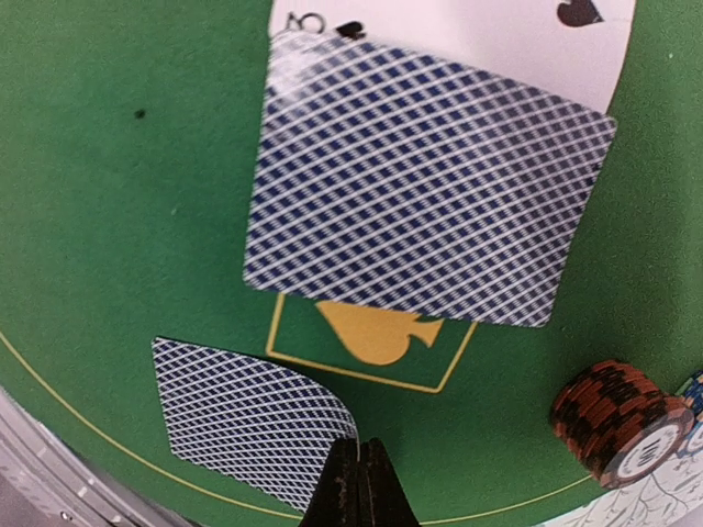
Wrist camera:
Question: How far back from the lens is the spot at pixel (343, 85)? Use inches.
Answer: The camera is 2.9 in from the spot at pixel (343, 85).

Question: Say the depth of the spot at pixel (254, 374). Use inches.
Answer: Depth: 4.2 in.

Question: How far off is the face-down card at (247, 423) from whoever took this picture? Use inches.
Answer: The face-down card at (247, 423) sits about 4.5 in away.

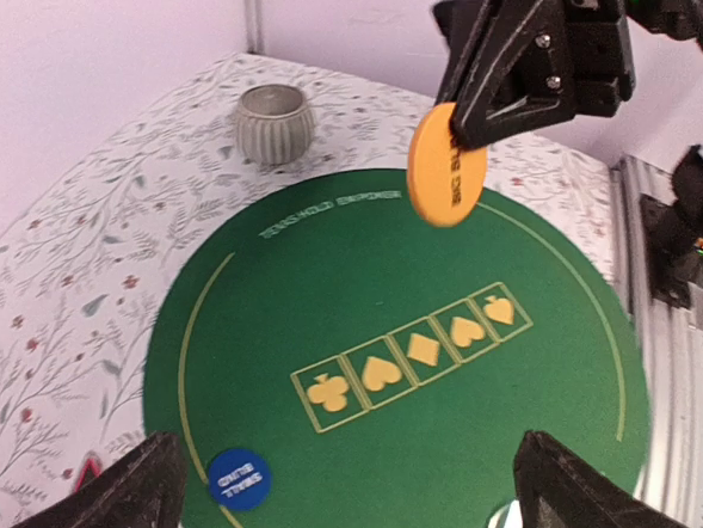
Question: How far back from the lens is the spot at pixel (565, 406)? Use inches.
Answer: The camera is 12.4 in from the spot at pixel (565, 406).

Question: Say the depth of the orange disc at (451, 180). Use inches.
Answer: Depth: 5.8 in.

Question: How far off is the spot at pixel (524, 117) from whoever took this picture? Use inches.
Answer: The spot at pixel (524, 117) sits about 6.0 in away.

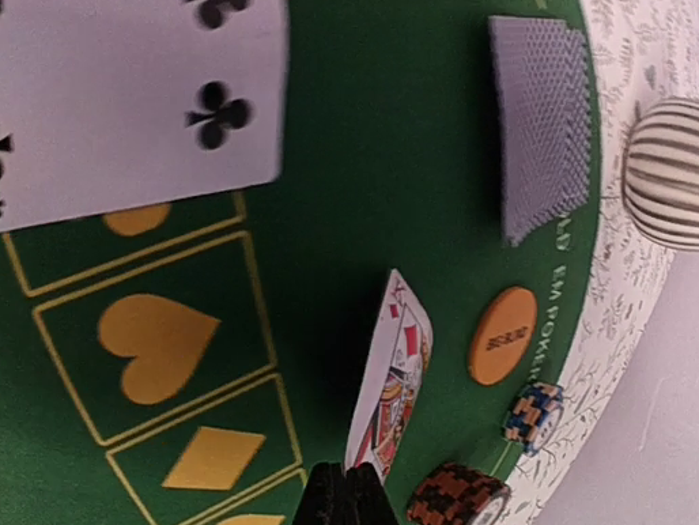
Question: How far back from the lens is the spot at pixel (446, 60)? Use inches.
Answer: The camera is 5.4 in from the spot at pixel (446, 60).

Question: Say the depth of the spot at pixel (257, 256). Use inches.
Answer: Depth: 4.6 in.

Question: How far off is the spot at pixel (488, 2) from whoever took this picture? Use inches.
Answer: The spot at pixel (488, 2) sits about 5.5 in away.

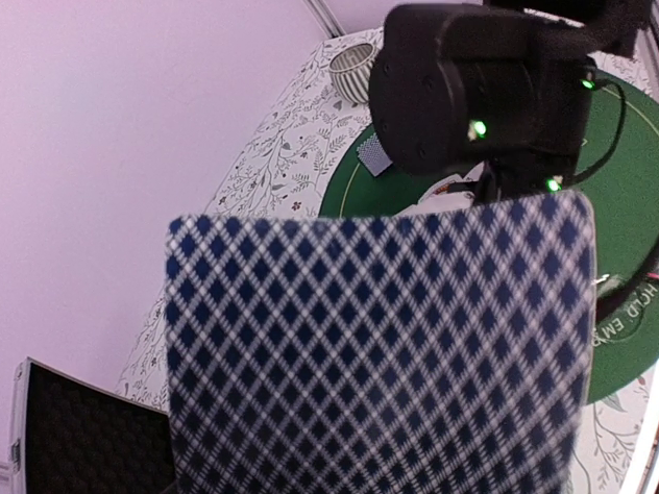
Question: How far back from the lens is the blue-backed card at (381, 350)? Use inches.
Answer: The camera is 2.0 in from the blue-backed card at (381, 350).

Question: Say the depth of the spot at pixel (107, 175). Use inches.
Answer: Depth: 19.6 in.

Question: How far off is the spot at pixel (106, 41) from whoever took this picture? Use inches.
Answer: The spot at pixel (106, 41) sits about 17.3 in away.

